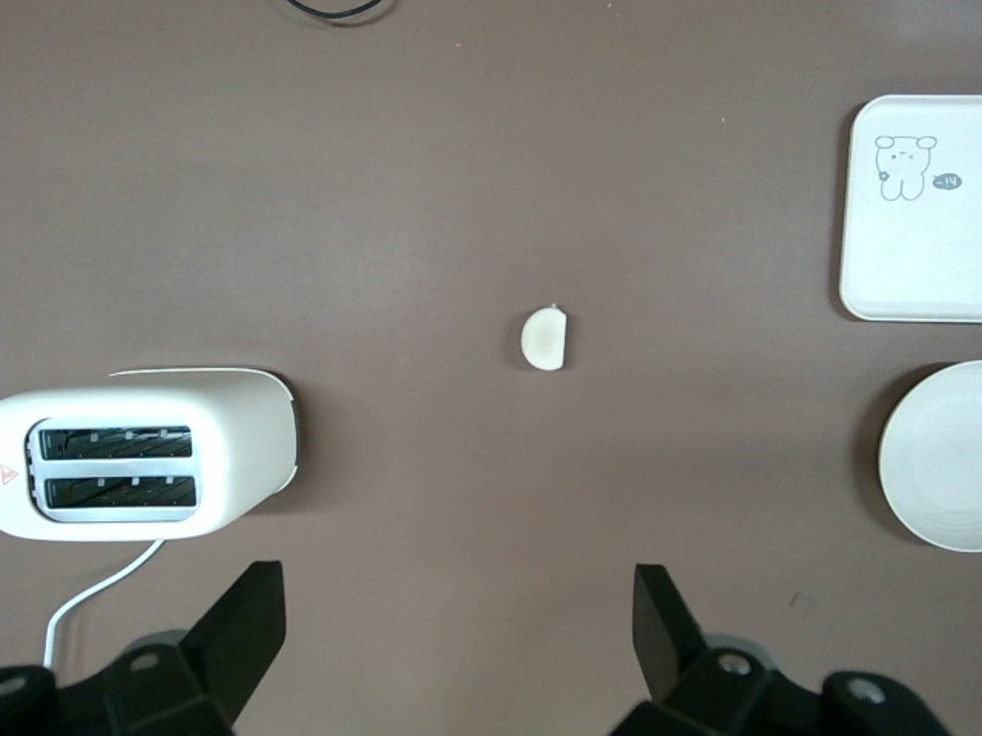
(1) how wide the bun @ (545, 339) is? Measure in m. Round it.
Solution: 0.05 m
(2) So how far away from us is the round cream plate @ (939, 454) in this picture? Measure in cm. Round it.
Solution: 62 cm
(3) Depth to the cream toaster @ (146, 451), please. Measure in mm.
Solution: 533 mm
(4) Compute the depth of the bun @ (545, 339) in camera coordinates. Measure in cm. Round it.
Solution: 60 cm
